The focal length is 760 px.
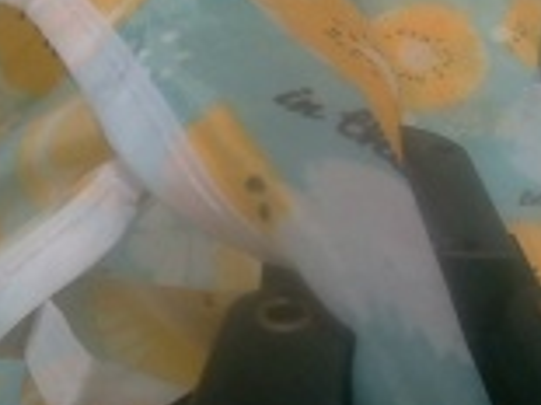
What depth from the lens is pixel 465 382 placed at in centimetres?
7.1

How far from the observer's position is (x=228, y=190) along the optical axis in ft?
0.278

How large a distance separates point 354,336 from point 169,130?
0.033 m

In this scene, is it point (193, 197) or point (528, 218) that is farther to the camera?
point (528, 218)

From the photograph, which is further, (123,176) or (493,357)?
(123,176)

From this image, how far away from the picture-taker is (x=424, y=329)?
0.243 ft

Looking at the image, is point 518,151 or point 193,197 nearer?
point 193,197

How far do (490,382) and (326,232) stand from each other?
0.87 inches

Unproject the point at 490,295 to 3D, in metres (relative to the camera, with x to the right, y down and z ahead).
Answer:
(0.023, 0.010, 0.080)

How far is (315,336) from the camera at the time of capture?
0.240 ft

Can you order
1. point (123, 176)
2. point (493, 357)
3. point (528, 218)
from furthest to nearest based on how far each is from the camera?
point (528, 218)
point (123, 176)
point (493, 357)

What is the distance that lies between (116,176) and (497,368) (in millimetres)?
50

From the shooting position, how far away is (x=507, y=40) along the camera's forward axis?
0.242 meters

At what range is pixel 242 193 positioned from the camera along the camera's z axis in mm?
84

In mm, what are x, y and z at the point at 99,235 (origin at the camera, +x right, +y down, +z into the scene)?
(-21, 4, 95)

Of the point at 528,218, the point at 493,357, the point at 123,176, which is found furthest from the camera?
the point at 528,218

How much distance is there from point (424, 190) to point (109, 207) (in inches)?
1.53

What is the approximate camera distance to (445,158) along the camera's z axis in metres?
0.107

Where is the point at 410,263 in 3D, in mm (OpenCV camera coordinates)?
(15, 6, 80)

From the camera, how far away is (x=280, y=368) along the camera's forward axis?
68 millimetres

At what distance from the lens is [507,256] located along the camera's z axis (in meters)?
0.084
